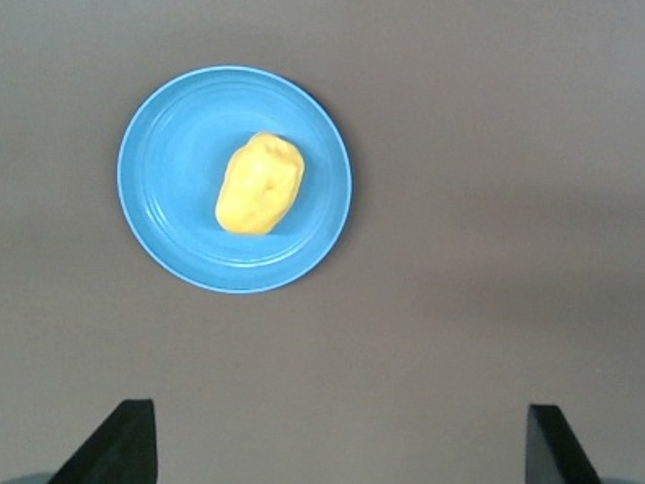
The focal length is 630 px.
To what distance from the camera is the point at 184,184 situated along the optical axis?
0.57 m

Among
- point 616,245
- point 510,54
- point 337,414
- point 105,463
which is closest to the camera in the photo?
point 105,463

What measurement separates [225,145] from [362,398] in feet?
0.90

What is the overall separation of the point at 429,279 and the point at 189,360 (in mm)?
240

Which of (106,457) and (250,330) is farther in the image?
(250,330)

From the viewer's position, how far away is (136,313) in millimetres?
614

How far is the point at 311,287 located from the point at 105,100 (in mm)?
245

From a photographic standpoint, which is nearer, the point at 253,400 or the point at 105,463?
the point at 105,463

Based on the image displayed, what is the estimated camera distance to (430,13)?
0.51 meters

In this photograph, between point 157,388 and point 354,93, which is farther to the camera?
point 157,388

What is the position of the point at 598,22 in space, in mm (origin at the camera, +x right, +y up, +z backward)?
(233, 186, -498)

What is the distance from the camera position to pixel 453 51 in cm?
51.6

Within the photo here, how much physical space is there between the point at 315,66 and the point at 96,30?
186 millimetres

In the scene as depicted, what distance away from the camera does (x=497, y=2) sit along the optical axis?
50.1cm

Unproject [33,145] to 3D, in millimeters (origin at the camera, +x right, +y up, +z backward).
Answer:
(-252, 85, -574)

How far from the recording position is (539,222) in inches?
21.81

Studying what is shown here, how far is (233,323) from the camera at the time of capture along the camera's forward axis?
0.61 m

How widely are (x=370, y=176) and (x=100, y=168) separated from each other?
23.9 centimetres

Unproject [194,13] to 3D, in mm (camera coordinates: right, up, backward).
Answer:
(-107, 191, -526)

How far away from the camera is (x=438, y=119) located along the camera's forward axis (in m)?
0.54

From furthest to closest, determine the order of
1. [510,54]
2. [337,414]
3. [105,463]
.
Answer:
[337,414]
[510,54]
[105,463]

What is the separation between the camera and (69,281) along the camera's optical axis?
0.61 metres

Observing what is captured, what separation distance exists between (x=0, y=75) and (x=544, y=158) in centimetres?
47.6
